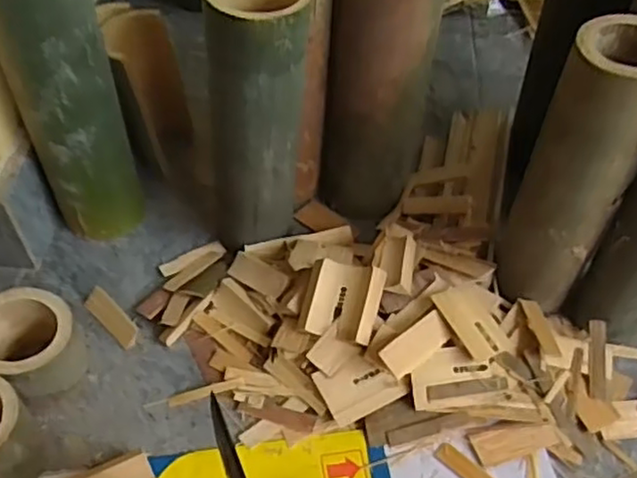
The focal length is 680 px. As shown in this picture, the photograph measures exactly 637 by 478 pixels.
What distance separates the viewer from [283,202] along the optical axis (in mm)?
691

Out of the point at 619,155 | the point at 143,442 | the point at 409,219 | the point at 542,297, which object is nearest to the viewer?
the point at 619,155

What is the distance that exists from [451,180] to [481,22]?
15.24 inches

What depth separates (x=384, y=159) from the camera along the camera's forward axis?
70.4cm

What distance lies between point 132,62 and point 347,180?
0.270 metres

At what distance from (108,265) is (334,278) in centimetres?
25.7

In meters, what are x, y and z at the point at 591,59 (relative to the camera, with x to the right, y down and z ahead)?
(0.193, -0.124, 0.503)

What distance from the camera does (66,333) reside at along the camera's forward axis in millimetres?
577

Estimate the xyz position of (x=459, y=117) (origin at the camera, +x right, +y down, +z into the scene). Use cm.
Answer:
(17.5, -14.7, 87.1)

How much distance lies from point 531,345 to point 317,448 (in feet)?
0.717

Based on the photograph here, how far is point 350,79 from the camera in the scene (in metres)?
0.675

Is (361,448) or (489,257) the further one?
(489,257)

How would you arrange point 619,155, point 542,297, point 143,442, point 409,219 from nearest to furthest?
point 619,155
point 143,442
point 542,297
point 409,219

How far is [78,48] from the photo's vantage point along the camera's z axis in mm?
607

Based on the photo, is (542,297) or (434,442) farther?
(542,297)

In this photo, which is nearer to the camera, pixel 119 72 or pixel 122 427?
pixel 122 427

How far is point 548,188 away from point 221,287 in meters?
0.320

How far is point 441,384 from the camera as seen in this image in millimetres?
591

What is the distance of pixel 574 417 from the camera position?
59.5 centimetres

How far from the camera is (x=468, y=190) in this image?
0.788 meters

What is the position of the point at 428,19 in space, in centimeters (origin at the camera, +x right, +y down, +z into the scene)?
(9.4, -18.4, 60.8)

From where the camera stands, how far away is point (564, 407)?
59.7cm

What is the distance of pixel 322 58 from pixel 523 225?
0.819 ft
